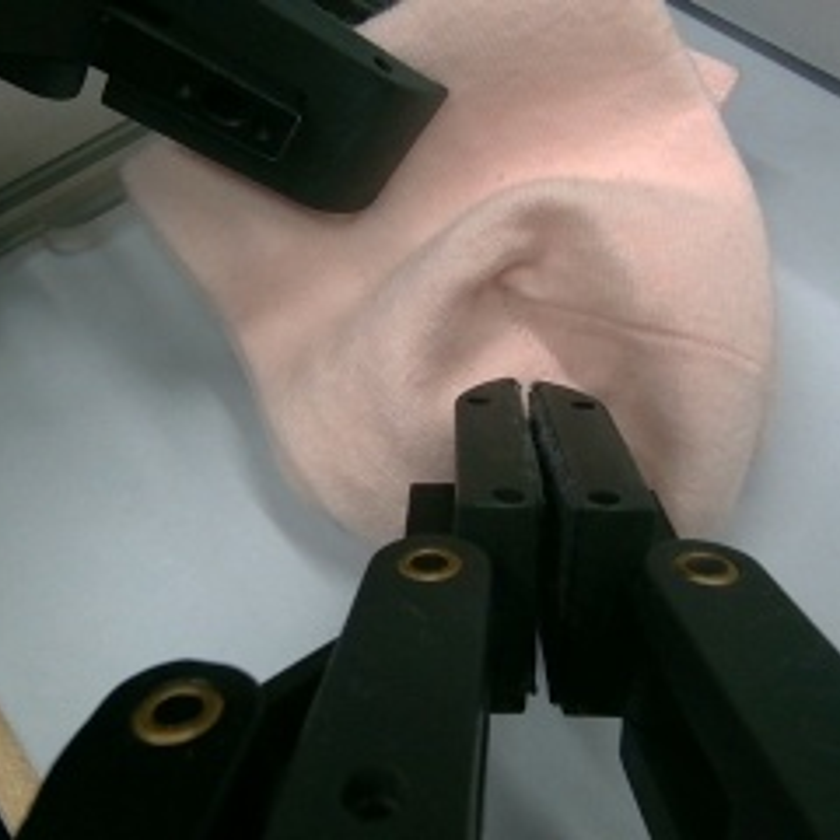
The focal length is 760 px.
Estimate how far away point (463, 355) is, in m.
0.10
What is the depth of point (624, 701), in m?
0.07
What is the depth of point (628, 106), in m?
0.10
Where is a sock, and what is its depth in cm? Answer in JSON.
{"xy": [596, 225], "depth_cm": 9.2}
